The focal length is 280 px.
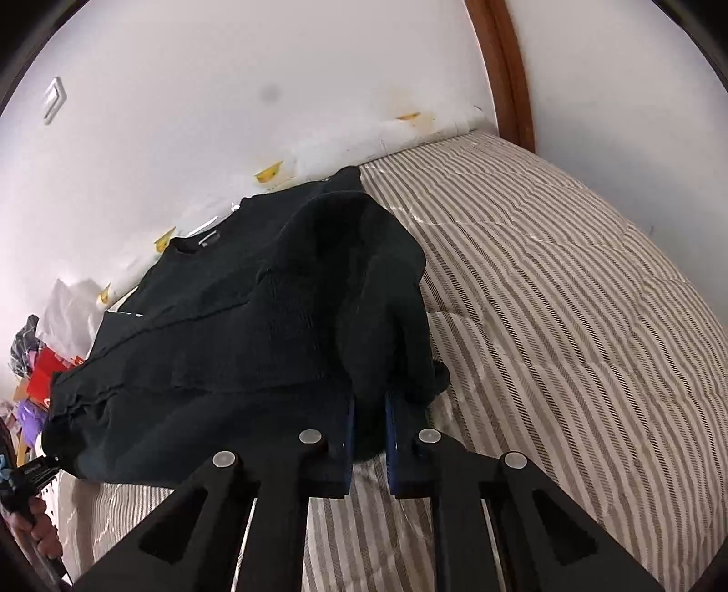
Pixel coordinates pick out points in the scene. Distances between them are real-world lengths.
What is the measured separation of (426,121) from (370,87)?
109 millimetres

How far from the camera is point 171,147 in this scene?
13.33 inches

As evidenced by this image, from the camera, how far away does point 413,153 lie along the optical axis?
1.206 ft

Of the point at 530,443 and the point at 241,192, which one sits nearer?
the point at 530,443

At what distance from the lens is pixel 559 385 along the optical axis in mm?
124

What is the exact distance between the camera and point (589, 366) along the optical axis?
12.3cm

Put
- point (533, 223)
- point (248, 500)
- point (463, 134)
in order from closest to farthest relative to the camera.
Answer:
point (248, 500)
point (533, 223)
point (463, 134)

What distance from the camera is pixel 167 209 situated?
411 millimetres

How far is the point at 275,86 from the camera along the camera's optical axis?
323 mm

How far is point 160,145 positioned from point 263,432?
0.50 metres

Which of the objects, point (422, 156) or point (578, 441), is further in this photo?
point (422, 156)

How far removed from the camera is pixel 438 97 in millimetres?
375

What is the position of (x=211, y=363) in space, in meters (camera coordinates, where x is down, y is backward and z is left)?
(0.038, -0.172, 0.110)

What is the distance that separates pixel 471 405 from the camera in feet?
0.45

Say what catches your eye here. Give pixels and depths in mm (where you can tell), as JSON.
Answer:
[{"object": "black sweater", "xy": [255, 319]}, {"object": "striped bed", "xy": [569, 319], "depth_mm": 145}, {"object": "white wall", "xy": [228, 91], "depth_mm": 307}]

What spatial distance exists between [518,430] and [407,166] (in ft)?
1.10

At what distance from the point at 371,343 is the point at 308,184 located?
319mm

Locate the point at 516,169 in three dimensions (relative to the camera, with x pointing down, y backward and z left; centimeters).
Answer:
(-16.0, -26.8, -16.9)
